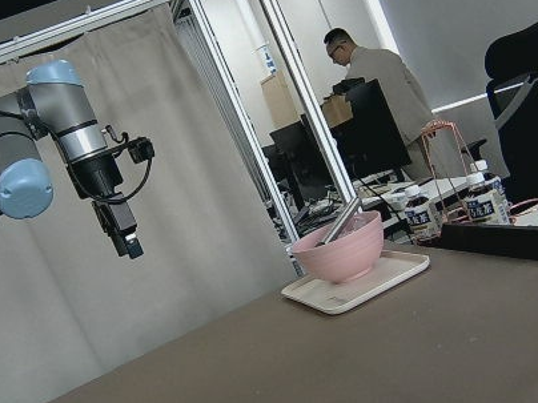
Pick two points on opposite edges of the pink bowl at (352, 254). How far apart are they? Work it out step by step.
Actual size: about 16.7 cm
Edge pixels: (303, 267), (382, 235)
Apparent size = sqrt((382 - 303)^2 + (267 - 235)^2) = 85 px
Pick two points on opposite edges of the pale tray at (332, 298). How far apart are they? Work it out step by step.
Actual size: about 26.2 cm
Edge pixels: (301, 301), (429, 260)
Apparent size = sqrt((429 - 301)^2 + (301 - 260)^2) = 134 px
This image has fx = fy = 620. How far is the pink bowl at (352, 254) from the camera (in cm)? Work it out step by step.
Depth = focal length * actual size / apparent size = 620 * 16.7 / 85 = 121.8 cm
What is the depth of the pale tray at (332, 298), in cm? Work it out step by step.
Depth = focal length * actual size / apparent size = 620 * 26.2 / 134 = 121.2 cm
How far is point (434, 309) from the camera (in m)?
0.900
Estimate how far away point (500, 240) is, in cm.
99.3
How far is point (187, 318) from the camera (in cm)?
196.7
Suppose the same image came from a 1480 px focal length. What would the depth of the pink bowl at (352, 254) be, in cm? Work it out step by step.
Depth = focal length * actual size / apparent size = 1480 * 16.7 / 85 = 290.8 cm
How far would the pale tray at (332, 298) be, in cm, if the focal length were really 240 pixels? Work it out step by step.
Depth = focal length * actual size / apparent size = 240 * 26.2 / 134 = 46.9 cm
